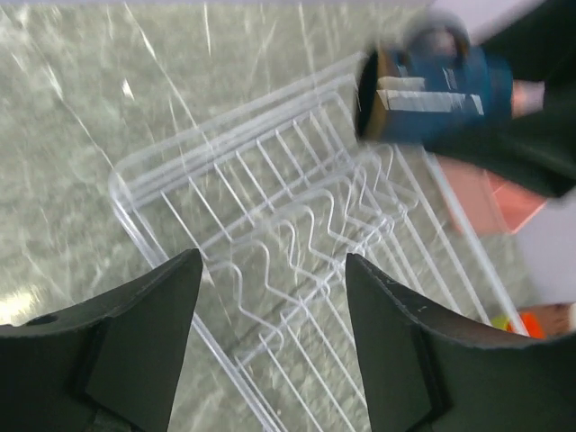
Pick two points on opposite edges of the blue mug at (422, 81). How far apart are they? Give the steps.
Real span ~ 8.1 cm
Edge pixels: (358, 99), (501, 60)
Span in pixels = sqrt((501 - 358)**2 + (99 - 60)**2) = 148 px
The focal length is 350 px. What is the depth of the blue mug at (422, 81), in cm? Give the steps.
Depth = focal length * real span / span in pixels = 350 * 8.1 / 148 = 19.2 cm
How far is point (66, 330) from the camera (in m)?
0.07
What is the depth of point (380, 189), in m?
0.51
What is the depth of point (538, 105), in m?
0.17
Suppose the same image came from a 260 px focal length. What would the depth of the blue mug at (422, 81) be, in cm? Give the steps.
Depth = focal length * real span / span in pixels = 260 * 8.1 / 148 = 14.2 cm
